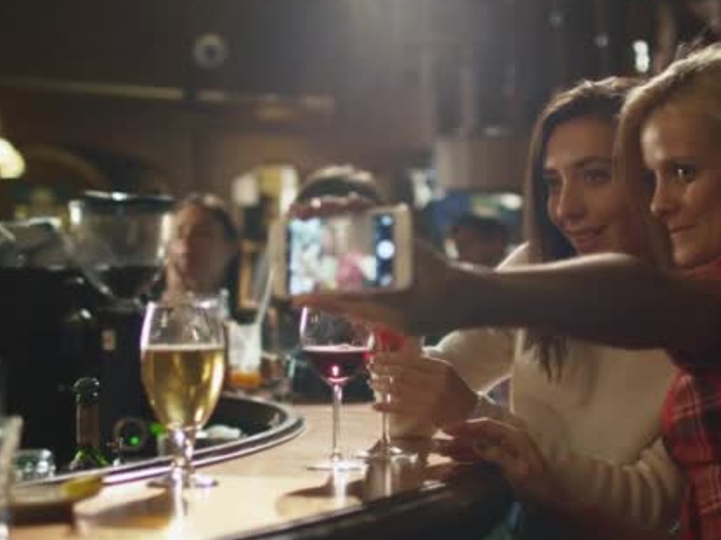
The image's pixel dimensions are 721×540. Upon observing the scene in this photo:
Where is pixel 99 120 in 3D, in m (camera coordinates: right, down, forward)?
(-2.57, -1.48, 11.06)

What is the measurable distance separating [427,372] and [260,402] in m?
0.96

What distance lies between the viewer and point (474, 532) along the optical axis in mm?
1413

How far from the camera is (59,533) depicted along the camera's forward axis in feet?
3.82

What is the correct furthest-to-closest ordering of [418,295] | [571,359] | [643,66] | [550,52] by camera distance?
1. [550,52]
2. [643,66]
3. [571,359]
4. [418,295]

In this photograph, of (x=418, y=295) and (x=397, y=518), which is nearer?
(x=418, y=295)

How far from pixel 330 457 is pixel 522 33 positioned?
6737 mm

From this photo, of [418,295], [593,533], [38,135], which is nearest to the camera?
[418,295]

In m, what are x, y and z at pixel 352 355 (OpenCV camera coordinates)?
(-0.01, 0.13, 1.62)

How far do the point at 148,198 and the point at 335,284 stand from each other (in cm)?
163

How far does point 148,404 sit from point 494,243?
3594 mm

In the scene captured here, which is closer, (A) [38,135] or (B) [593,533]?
(B) [593,533]

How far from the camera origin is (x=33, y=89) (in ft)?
34.5

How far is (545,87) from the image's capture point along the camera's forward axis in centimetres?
737

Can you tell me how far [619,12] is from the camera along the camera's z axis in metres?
6.75

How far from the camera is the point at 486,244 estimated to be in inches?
221

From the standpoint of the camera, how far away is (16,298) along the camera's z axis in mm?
2154

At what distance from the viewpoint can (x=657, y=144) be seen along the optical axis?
4.44 feet

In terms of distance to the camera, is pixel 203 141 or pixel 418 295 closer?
pixel 418 295

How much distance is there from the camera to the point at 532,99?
24.4ft

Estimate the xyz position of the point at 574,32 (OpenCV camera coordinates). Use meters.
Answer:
(1.28, -1.42, 6.53)

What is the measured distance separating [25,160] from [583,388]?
961 cm

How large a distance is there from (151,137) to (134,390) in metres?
9.37
